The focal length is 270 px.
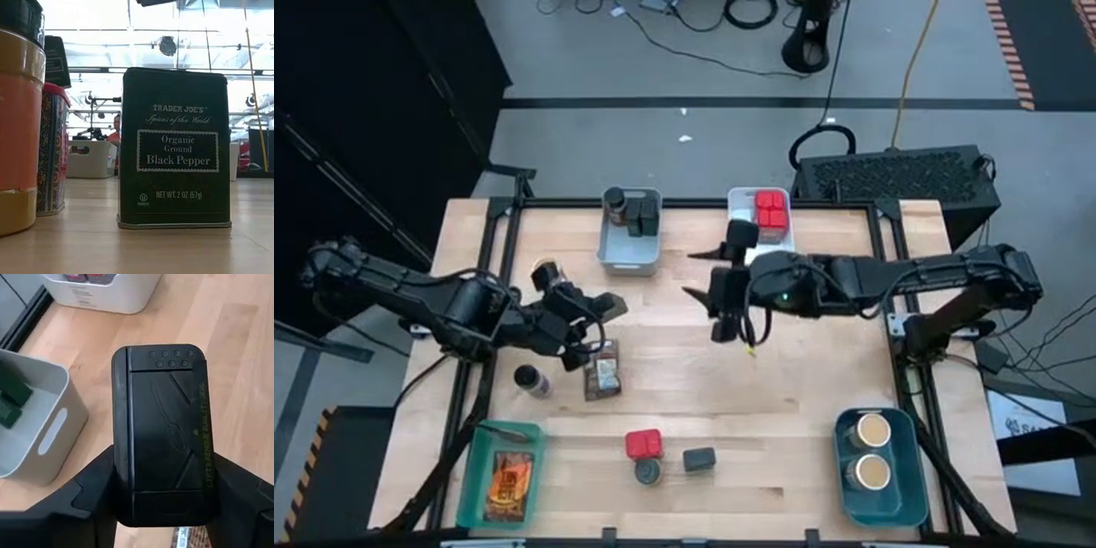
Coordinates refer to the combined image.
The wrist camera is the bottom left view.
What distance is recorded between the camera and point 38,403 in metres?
0.386

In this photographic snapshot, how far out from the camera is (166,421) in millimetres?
82

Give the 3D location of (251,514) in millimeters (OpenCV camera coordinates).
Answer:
(26, 24, 61)

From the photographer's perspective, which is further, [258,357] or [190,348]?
[258,357]

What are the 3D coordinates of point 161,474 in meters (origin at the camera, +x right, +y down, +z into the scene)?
(0.007, 0.019, 0.079)

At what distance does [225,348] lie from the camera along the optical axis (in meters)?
0.367

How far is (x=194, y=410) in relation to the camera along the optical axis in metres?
0.082

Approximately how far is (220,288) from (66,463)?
0.347 metres

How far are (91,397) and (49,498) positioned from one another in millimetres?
318

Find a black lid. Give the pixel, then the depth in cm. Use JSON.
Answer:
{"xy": [166, 430], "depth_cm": 8.1}

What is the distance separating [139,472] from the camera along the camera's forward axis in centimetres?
7.9

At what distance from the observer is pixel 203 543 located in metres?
0.254

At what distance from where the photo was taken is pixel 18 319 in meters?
0.460

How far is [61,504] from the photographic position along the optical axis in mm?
60

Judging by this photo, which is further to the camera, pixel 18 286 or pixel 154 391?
pixel 18 286

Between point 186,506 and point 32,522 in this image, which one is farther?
point 186,506

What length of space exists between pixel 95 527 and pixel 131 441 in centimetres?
2.8
